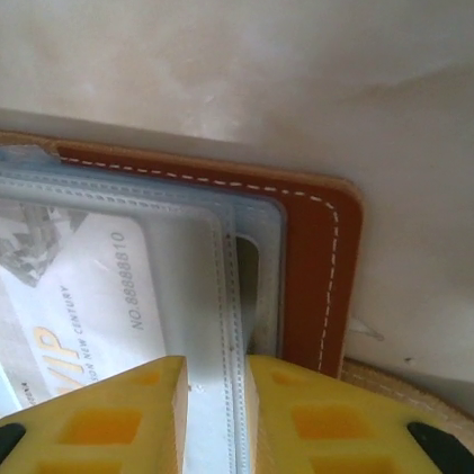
TCP approach distance the pale credit card at pixel [57, 283]: 1.2 centimeters
TCP correction for the pale credit card at pixel [57, 283]: left: 3.5 centimeters and up: 1.5 centimeters
